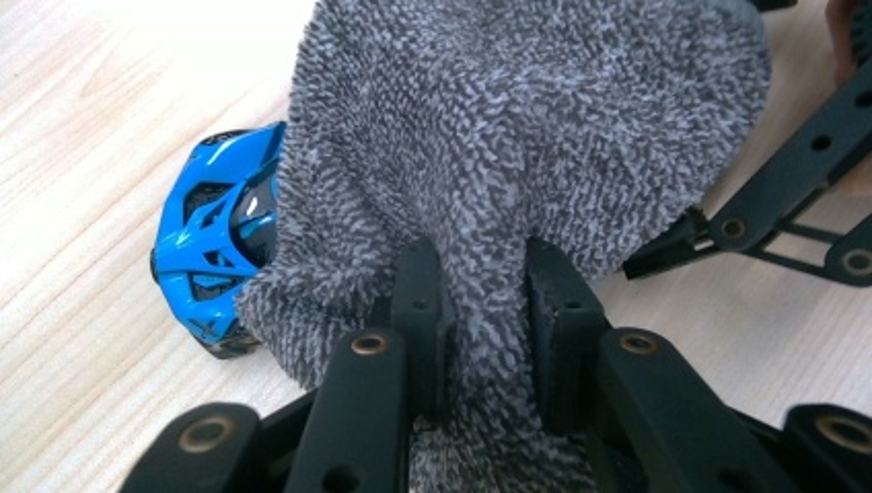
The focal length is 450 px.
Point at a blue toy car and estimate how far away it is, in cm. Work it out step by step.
Location: (210, 247)
Edges: (193, 334), (239, 133)
Span in the image = sqrt((239 - 193)^2 + (334 - 133)^2) = 206 px
Actual span ≈ 6.3 cm
Distance = focal length * actual span / span in the image = 450 * 6.3 / 206 = 13.8 cm
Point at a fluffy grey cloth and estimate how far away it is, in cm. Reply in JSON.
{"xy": [515, 132], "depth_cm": 8.6}
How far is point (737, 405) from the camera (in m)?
0.134
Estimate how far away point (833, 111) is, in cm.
9.2
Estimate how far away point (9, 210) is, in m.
0.166
